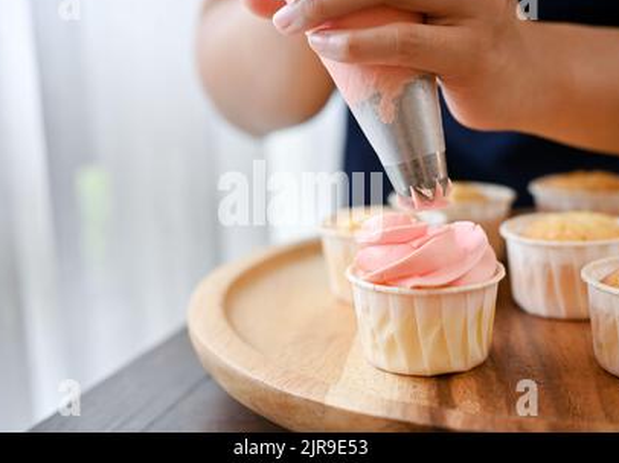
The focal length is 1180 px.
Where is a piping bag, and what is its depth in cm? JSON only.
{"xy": [397, 114], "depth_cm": 44.7}
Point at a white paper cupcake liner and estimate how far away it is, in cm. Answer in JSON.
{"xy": [426, 326], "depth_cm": 50.9}
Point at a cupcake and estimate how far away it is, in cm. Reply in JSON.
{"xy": [424, 294], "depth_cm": 50.1}
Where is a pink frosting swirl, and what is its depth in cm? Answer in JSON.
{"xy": [423, 253], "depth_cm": 50.4}
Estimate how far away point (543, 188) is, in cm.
75.0
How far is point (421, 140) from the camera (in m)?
0.451
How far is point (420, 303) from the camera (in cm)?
50.5
